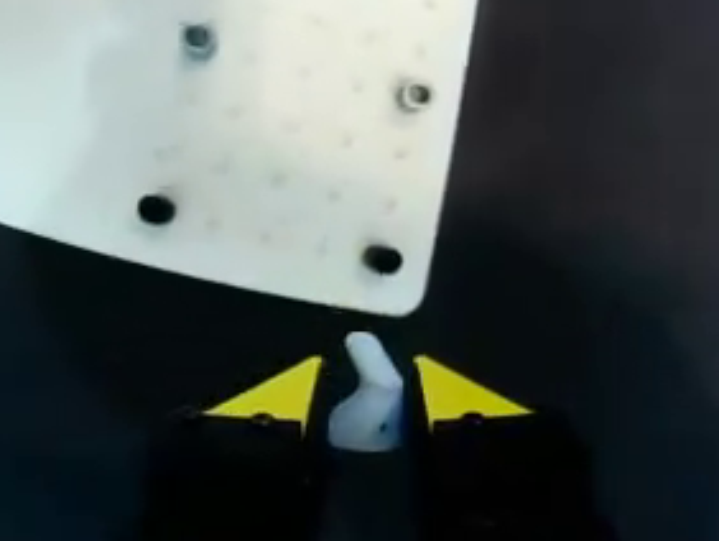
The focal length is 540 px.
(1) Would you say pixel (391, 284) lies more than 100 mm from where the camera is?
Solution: Yes
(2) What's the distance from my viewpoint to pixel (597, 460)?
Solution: 23.7 cm
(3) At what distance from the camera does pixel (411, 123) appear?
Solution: 19.3 cm
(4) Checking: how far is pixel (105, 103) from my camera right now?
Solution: 16.9 cm
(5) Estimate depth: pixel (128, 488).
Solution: 19.2 cm
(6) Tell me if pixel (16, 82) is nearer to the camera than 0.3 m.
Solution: Yes
